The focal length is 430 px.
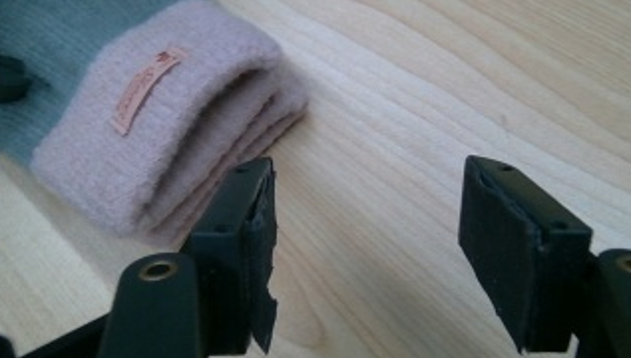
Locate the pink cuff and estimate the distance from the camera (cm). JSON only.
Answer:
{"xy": [158, 120], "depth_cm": 12.8}

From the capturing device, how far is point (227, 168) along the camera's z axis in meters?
0.152

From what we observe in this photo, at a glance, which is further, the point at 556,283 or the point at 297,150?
the point at 297,150

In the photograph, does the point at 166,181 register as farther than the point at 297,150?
No

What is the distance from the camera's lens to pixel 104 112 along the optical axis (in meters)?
0.135

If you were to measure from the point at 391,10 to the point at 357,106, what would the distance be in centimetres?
4.9

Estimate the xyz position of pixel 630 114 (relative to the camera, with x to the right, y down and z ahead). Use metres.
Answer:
(0.116, -0.024, 0.154)

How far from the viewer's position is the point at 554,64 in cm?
16.4

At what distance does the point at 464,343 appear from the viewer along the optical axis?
13.4cm

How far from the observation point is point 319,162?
160mm

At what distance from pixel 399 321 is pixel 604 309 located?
3.22 inches

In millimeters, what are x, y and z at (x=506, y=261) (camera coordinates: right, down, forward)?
(36, 15, 80)

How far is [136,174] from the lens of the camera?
129 mm

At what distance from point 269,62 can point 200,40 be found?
0.023 meters

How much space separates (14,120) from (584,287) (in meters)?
0.194

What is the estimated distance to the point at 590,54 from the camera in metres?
0.164

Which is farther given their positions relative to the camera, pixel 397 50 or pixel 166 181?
pixel 397 50

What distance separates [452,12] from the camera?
17.8 cm
